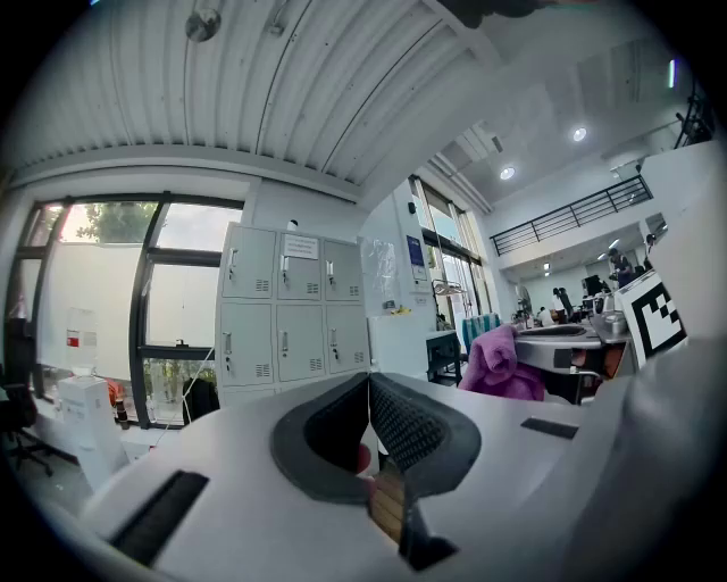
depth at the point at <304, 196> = 1.654m
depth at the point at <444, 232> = 3.931m
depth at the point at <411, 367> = 1.199m
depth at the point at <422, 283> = 2.341m
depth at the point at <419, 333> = 1.330m
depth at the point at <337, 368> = 0.981m
